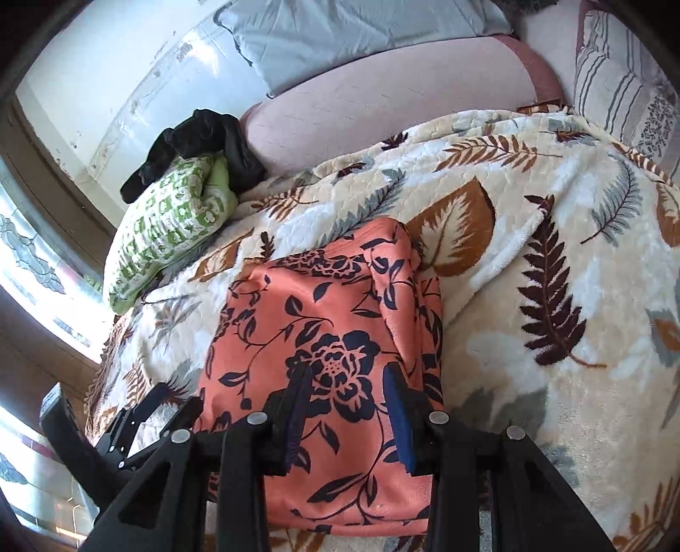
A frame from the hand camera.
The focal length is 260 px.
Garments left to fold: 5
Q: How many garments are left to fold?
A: There are 5 garments left to fold.
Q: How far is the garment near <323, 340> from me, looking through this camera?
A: 19.7 cm.
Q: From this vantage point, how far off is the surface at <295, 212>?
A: 43.3 cm.
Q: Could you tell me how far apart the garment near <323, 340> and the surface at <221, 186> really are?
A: 47.1 cm.
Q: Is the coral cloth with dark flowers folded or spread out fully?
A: It is folded.
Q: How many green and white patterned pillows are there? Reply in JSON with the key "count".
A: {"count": 1}
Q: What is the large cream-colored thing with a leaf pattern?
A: A blanket
